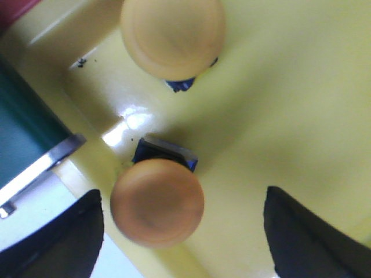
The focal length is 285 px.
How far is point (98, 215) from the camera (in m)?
0.104
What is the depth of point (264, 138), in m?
0.191
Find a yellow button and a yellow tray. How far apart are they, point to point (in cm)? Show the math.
Yellow button: pixel (156, 201), depth ≈ 11.6 cm
Yellow tray: pixel (302, 104), depth ≈ 19.0 cm
Offset in the image plane ≈ 10.1 cm
Depth offset = 19.0 − 11.6 = 7.4 cm
Total distance = √(offset in the image plane² + depth offset²) = √(10.1² + 7.4²) = 12.5 cm
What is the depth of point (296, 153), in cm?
19.4
